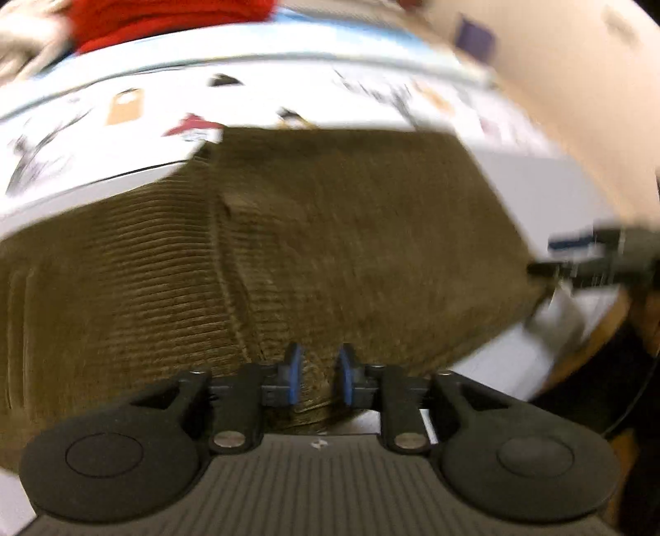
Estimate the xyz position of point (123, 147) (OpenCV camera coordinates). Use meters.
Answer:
(-0.223, -0.144, 0.275)

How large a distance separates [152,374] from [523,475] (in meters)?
0.174

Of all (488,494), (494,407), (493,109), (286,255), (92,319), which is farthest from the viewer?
(493,109)

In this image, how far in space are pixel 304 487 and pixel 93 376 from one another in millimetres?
161

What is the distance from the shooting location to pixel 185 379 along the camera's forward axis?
0.277 feet

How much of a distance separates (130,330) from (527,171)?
25.90 inches

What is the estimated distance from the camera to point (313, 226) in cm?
23.3

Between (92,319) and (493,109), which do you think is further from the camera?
(493,109)

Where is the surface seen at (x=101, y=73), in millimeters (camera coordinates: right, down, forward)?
(-410, -377, 371)

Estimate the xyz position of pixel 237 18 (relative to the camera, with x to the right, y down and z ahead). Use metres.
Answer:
(-0.230, -0.716, 0.615)

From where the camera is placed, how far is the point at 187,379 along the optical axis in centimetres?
8.5

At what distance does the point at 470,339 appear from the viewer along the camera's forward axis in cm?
21.7

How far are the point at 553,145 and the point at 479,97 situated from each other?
30.1 cm

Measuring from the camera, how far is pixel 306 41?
59.4cm

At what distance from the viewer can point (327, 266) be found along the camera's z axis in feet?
0.711

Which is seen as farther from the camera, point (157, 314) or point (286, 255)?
point (286, 255)

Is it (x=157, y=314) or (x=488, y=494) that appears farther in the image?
(x=157, y=314)

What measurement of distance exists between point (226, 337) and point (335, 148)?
0.663 ft

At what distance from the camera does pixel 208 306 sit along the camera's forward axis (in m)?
0.180

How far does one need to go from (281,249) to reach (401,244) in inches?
3.91

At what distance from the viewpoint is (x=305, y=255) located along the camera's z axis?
218mm

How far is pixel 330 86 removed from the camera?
0.456m

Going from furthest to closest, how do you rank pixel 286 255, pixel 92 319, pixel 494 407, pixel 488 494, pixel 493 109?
pixel 493 109, pixel 286 255, pixel 92 319, pixel 494 407, pixel 488 494
